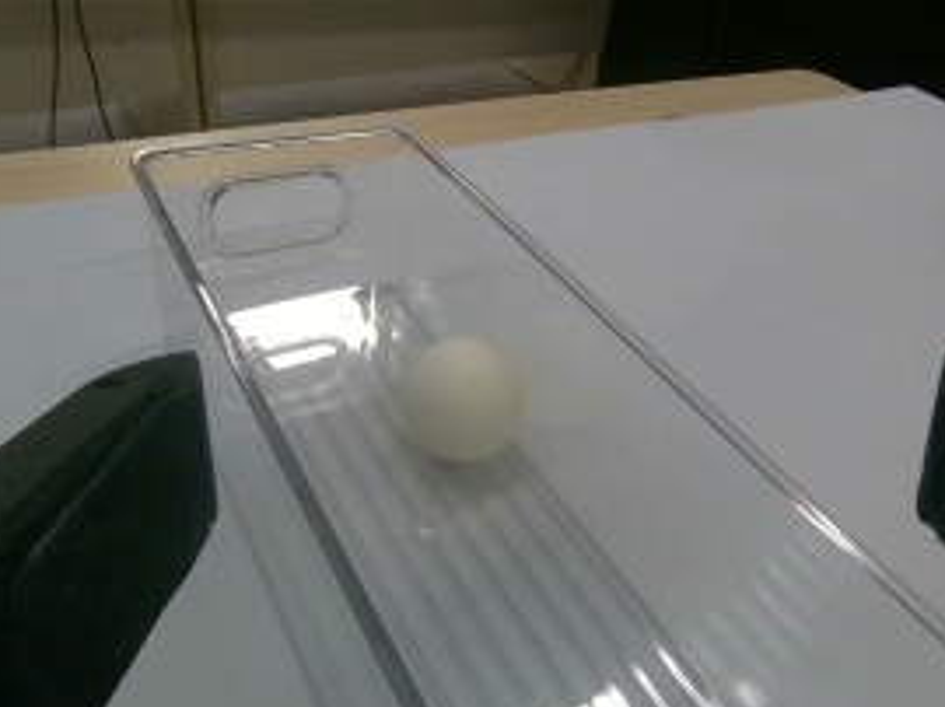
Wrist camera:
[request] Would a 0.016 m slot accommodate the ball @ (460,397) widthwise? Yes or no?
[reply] no
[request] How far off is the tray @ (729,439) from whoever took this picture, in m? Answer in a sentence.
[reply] The distance from the camera to the tray @ (729,439) is 0.181 m.
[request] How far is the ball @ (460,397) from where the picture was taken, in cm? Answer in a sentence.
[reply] The distance between the lens and the ball @ (460,397) is 23.2 cm.
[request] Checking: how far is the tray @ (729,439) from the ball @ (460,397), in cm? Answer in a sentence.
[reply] Going straight from the tray @ (729,439) to the ball @ (460,397) covers 8.4 cm.
